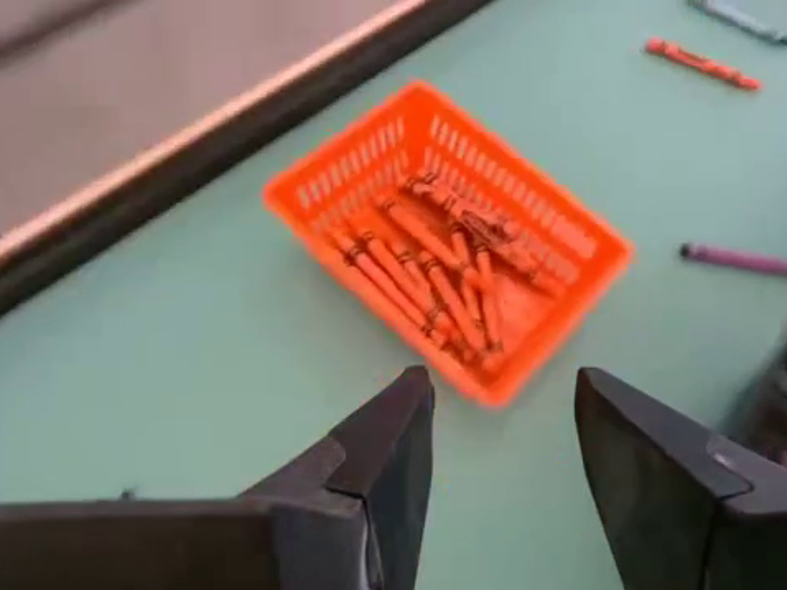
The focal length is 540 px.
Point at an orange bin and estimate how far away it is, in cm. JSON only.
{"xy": [415, 134], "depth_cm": 31.5}
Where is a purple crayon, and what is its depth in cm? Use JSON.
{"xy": [764, 264], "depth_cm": 33.9}
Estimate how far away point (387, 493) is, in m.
0.067
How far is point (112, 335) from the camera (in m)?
0.268
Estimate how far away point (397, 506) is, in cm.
7.2
